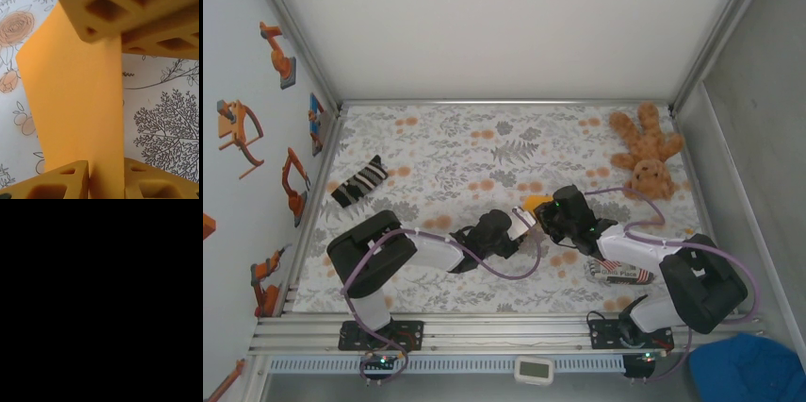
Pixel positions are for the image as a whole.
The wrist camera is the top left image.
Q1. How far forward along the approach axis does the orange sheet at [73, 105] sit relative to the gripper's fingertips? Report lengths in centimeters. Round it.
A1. Around 3 centimeters forward.

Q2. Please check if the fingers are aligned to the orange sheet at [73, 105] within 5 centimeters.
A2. Yes

